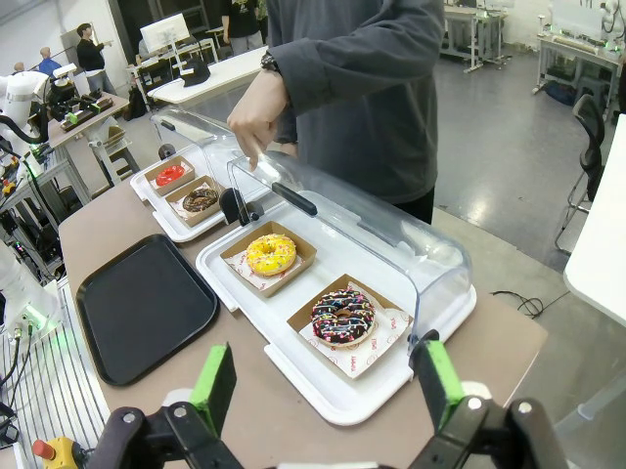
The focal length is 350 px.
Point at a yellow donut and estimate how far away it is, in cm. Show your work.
Position in the image: (270, 254)
Opposite edges: (246, 255), (295, 255)
Apparent size = 295 - 246 = 49 px
True size ~ 8.9 cm
Depth = focal length * true size / apparent size = 350 * 8.9 / 49 = 63.6 cm
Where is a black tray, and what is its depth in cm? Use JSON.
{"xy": [144, 305], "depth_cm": 63.5}
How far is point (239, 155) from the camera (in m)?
0.629
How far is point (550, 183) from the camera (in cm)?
203.9
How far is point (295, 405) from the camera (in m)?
0.451
